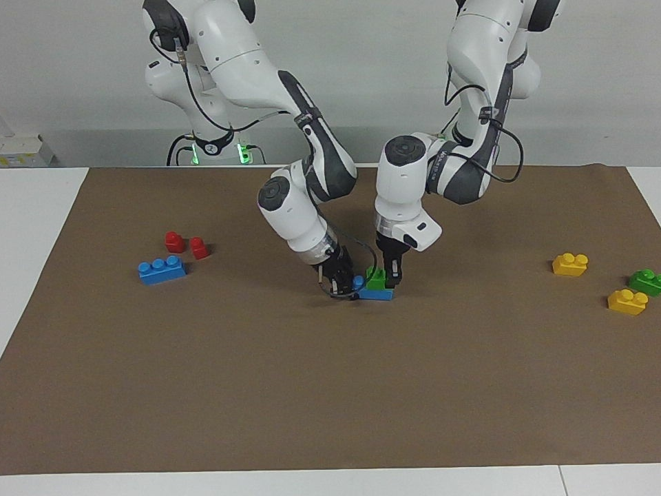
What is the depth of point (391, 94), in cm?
177.8
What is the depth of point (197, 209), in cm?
113.7
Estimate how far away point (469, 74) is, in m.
0.765
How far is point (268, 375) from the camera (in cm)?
88.1
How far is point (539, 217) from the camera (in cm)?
113.9
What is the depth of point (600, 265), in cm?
105.5
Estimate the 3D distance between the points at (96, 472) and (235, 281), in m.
0.450
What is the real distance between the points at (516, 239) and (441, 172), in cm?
45.4
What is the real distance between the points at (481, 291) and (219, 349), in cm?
61.7
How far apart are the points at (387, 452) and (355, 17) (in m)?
1.412
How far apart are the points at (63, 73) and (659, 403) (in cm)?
213.2
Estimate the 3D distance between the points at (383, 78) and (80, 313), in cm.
135.4
